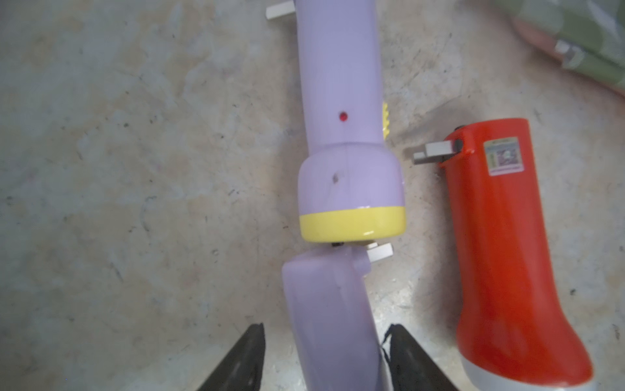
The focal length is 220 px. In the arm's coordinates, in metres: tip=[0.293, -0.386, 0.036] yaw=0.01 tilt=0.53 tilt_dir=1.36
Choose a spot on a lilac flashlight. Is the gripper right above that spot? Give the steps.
Lilac flashlight: pixel (321, 287)
Spot straight below the gripper: (320, 330)
Gap right in the image ≈ -0.001 m
Gap up in the image ≈ 0.021 m
Image right, in the arm's axes = (cos(yaw), sin(yaw)) = (cos(0.01), sin(0.01)) = (1.000, 0.010)
Image up, in the arm's axes = (-sin(yaw), cos(yaw)) = (-0.010, 1.000)
Move = gap right · image right + gap up · image up = -0.001 · (1.000, 0.010) + 0.021 · (-0.010, 1.000) = (-0.001, 0.021) m
Target = tip + move = (0.293, -0.386) + (-0.001, 0.021) = (0.292, -0.365) m
Length of the move = √((-0.001)² + 0.021²) = 0.021 m
Lined up (within 0.02 m)? 0.021 ≥ 0.02, so no
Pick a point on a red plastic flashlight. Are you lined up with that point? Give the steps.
Red plastic flashlight: pixel (501, 253)
Spot straight below the gripper: (320, 330)
Gap right in the image ≈ 0.076 m
Gap up in the image ≈ 0.031 m
Image right, in the arm's axes = (cos(yaw), sin(yaw)) = (cos(0.01), sin(0.01)) = (1.000, 0.010)
Image up, in the arm's axes = (-sin(yaw), cos(yaw)) = (-0.010, 1.000)
Move = gap right · image right + gap up · image up = 0.076 · (1.000, 0.010) + 0.031 · (-0.010, 1.000) = (0.076, 0.032) m
Target = tip + move = (0.293, -0.386) + (0.076, 0.032) = (0.369, -0.354) m
Length of the move = √(0.076² + 0.032²) = 0.082 m
Lined up (within 0.02 m)? 0.082 ≥ 0.02, so no
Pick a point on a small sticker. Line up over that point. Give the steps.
Small sticker: pixel (504, 156)
Spot straight below the gripper: (320, 330)
Gap right in the image ≈ 0.080 m
Gap up in the image ≈ 0.071 m
Image right, in the arm's axes = (cos(yaw), sin(yaw)) = (cos(0.01), sin(0.01)) = (1.000, 0.010)
Image up, in the arm's axes = (-sin(yaw), cos(yaw)) = (-0.010, 1.000)
Move = gap right · image right + gap up · image up = 0.080 · (1.000, 0.010) + 0.071 · (-0.010, 1.000) = (0.079, 0.072) m
Target = tip + move = (0.293, -0.386) + (0.079, 0.072) = (0.372, -0.314) m
Length of the move = √(0.079² + 0.072²) = 0.107 m
Lined up before the move (within 0.02 m)? 0.107 ≥ 0.02, so no
